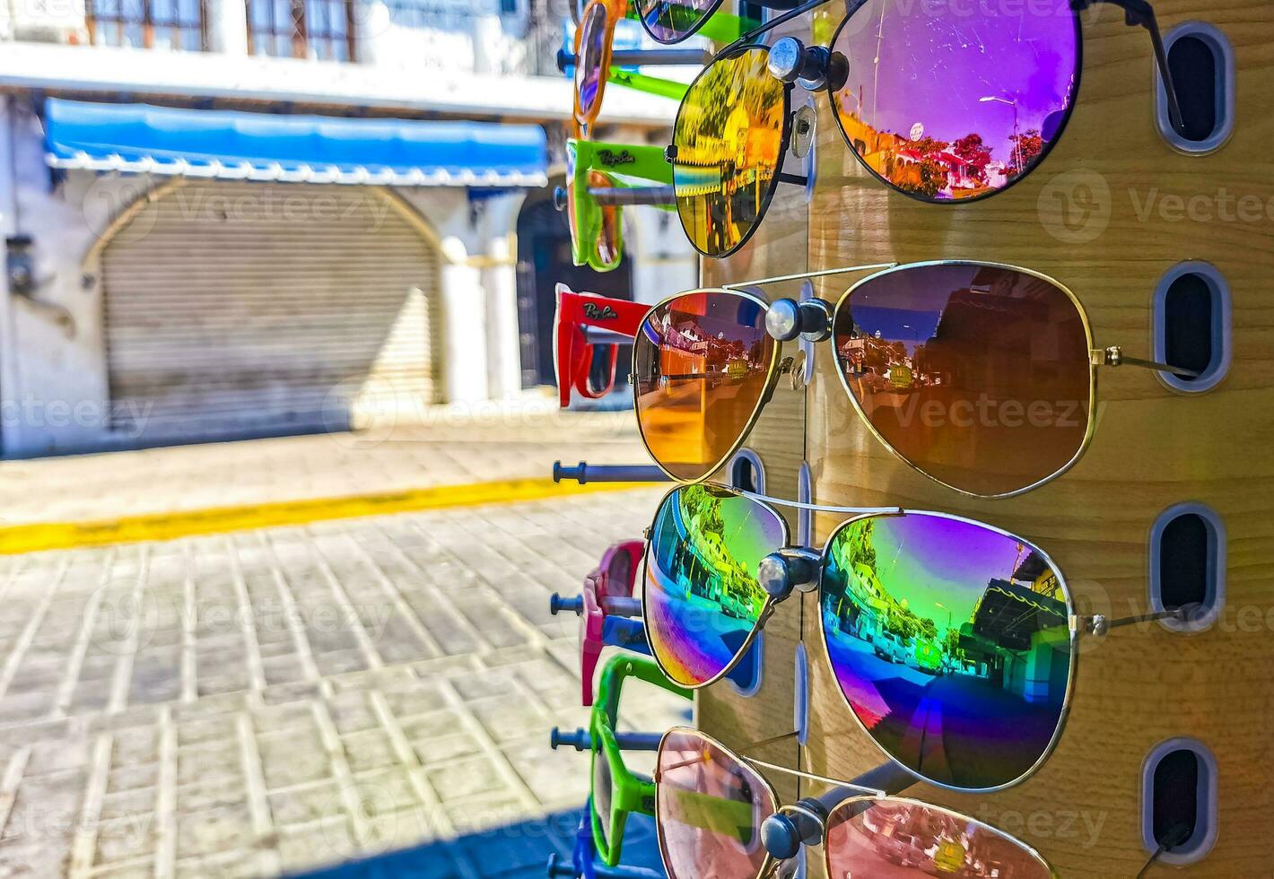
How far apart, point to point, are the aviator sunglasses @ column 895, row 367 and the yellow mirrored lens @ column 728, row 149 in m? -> 0.09
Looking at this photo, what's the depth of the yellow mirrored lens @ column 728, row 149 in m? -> 0.39
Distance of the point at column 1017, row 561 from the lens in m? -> 0.32
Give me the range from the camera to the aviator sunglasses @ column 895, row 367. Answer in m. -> 0.34
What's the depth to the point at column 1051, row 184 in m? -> 0.32
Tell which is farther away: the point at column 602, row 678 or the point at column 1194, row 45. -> point at column 602, row 678
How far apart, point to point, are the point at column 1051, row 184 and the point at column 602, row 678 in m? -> 0.30
